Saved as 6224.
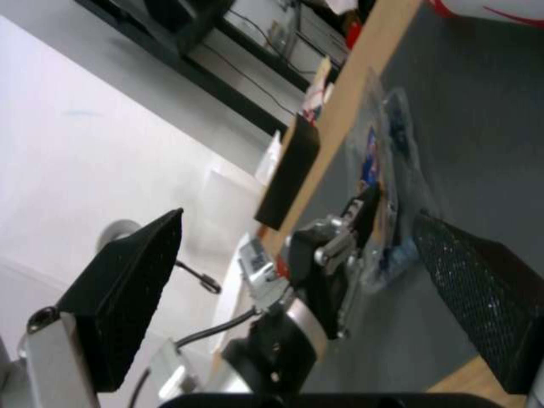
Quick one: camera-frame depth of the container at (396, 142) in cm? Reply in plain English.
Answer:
Close to 35.9 cm.
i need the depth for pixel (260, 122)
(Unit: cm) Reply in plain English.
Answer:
It's roughly 96.8 cm from the lens.
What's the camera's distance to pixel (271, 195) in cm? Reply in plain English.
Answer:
About 73.0 cm.
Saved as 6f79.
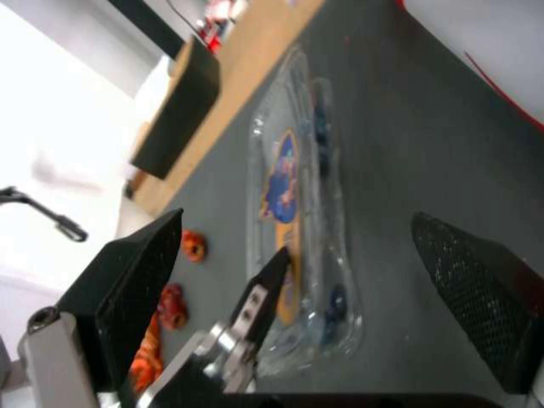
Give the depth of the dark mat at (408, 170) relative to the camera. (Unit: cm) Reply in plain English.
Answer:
Roughly 20.9 cm from the viewpoint.
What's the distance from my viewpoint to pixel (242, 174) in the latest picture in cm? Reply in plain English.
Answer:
That's 39.0 cm.
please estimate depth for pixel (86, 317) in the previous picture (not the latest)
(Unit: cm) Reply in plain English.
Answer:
Looks like 6.6 cm.
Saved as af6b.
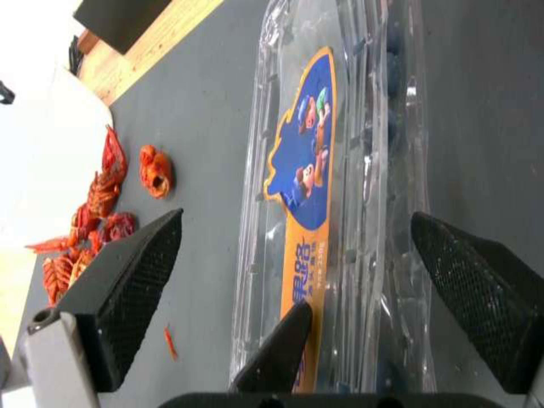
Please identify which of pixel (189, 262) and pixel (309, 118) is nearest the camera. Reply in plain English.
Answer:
Pixel (309, 118) is the nearer one.
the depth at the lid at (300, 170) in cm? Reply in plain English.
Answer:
The depth is 15.4 cm.
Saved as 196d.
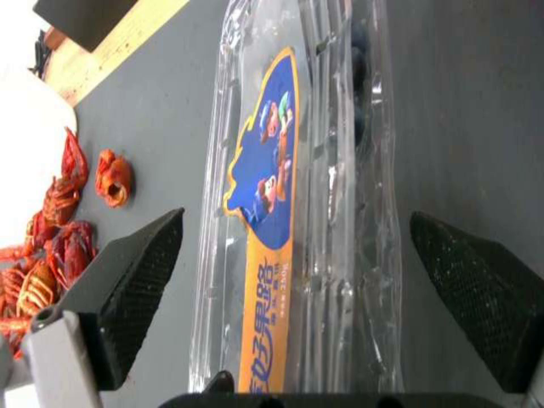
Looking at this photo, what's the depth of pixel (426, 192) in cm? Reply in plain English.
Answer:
About 13.1 cm from the camera.
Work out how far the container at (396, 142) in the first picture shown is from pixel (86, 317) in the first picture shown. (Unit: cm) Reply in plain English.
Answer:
Somewhere around 36.9 cm.
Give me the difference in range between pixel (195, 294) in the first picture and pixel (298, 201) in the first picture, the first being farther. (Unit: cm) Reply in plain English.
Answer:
That's about 50.6 cm.
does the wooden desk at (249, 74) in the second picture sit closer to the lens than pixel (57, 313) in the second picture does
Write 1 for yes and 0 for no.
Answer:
0
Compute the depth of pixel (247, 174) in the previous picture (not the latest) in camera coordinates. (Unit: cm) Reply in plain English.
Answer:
I'd say 23.1 cm.
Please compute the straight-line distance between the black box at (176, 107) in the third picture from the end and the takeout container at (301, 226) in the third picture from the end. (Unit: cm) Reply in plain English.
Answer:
Straight line: 41.0 cm.
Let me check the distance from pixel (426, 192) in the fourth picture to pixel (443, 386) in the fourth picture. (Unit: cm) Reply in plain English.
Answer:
roughly 6.3 cm
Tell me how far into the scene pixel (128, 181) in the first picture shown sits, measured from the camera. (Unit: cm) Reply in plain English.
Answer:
Its depth is about 94.6 cm.
